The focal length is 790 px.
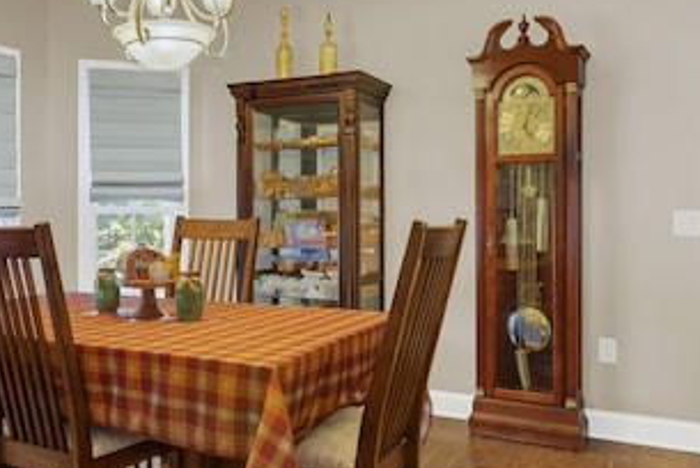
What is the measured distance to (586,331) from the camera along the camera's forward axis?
4.10 m

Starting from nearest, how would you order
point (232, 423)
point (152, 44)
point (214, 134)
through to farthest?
point (232, 423) → point (152, 44) → point (214, 134)

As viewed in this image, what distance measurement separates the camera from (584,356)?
4.11 metres

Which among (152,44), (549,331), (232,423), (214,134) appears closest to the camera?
(232,423)

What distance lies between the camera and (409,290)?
2.03 metres

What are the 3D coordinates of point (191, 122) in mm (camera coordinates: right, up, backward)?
(-982, 690, -4768)

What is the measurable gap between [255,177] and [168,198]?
0.72 meters

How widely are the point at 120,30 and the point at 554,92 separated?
2096mm

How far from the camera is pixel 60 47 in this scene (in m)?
4.45

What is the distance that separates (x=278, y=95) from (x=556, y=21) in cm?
140

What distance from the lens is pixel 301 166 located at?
14.3 ft

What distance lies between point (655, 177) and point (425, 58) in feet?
4.13

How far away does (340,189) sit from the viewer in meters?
4.13

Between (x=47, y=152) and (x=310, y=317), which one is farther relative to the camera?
(x=47, y=152)

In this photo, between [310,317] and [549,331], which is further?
[549,331]

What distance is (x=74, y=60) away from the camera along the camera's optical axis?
4.48 metres

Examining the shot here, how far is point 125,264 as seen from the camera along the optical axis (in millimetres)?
2561

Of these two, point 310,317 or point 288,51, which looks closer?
point 310,317

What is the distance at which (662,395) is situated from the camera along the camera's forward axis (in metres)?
3.99

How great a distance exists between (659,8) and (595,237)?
109cm

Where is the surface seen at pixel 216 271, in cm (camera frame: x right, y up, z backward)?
(-58, -16, -334)

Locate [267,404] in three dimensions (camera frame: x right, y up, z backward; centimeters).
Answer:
(-20, -40, -187)

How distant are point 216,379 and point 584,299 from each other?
2.58 m
